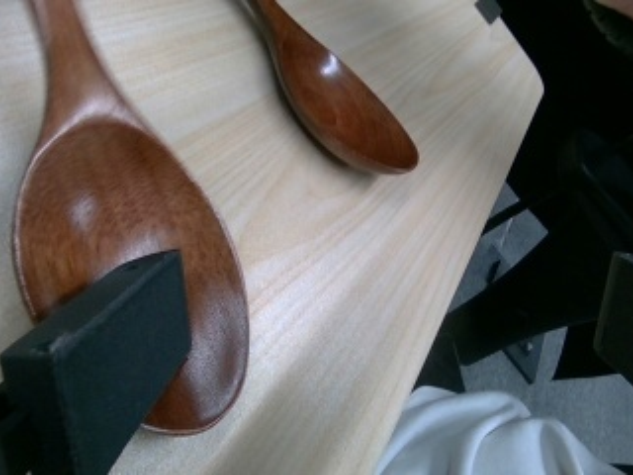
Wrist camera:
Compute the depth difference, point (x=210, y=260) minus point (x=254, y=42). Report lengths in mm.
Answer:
Roughly -60 mm.
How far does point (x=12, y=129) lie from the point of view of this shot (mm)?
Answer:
Roughly 102 mm.
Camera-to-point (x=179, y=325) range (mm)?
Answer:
Roughly 84 mm.
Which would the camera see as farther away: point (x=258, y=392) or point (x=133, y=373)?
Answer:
Point (x=258, y=392).
